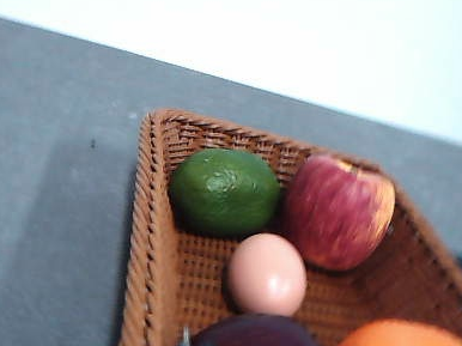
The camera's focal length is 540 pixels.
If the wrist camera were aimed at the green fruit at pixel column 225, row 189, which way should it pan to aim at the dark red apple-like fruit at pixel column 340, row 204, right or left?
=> Right
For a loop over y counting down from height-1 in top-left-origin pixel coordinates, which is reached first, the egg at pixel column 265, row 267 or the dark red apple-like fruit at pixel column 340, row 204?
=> The egg
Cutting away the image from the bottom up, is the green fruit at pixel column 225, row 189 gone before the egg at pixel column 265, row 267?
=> No
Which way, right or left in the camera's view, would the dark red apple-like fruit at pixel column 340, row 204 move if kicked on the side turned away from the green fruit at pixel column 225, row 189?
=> Left
